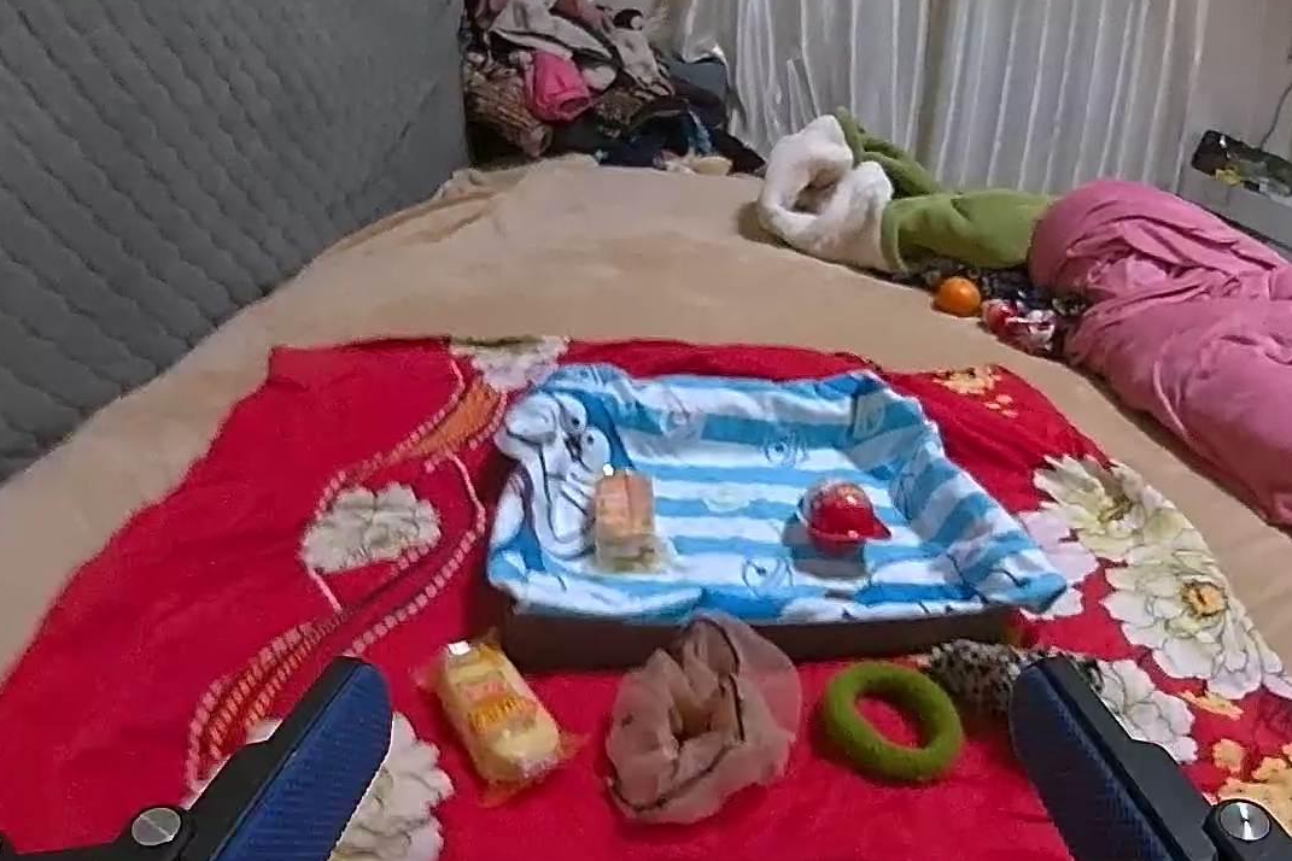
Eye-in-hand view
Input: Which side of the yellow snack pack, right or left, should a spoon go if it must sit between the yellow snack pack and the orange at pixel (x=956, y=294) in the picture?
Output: Right
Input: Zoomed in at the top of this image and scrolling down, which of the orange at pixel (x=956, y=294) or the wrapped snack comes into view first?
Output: The orange
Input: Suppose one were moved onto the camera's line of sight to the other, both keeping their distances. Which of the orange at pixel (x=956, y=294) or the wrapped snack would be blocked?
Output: The orange
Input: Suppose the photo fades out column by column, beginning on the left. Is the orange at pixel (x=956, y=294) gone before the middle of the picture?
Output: No
